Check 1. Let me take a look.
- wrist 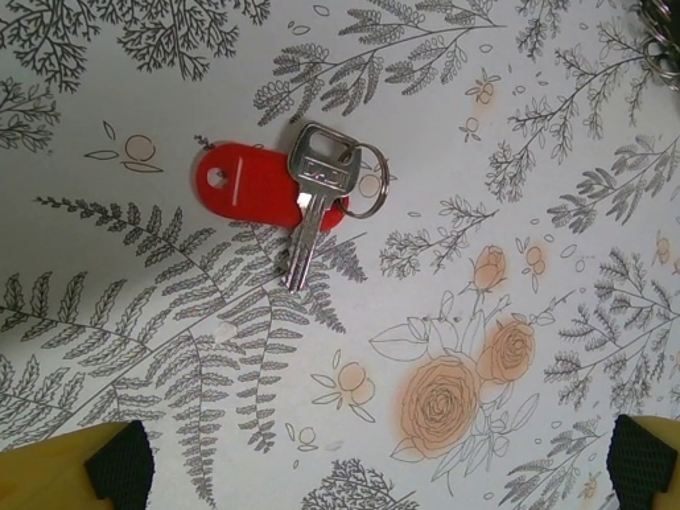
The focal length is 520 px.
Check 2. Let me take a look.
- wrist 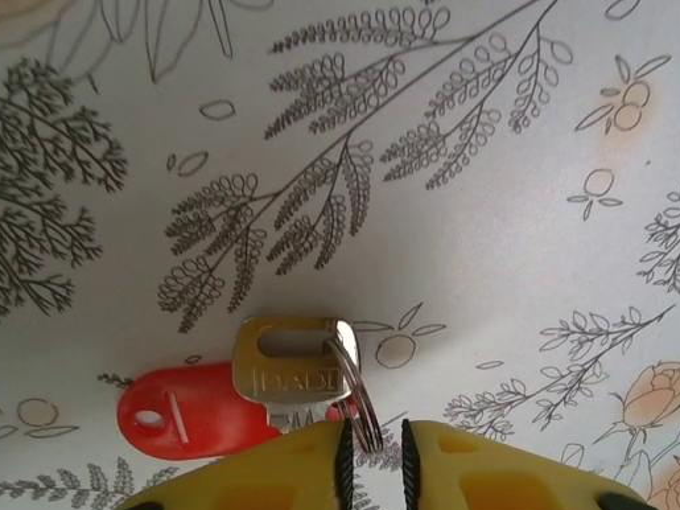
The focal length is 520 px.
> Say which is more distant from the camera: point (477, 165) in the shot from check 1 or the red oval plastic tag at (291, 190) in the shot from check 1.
point (477, 165) in the shot from check 1
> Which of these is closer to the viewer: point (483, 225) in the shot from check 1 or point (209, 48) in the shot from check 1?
point (209, 48) in the shot from check 1
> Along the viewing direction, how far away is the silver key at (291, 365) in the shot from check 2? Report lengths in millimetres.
101 millimeters
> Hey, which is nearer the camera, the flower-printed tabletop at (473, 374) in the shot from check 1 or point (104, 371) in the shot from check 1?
point (104, 371) in the shot from check 1
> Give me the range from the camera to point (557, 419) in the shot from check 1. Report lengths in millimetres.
235 millimeters
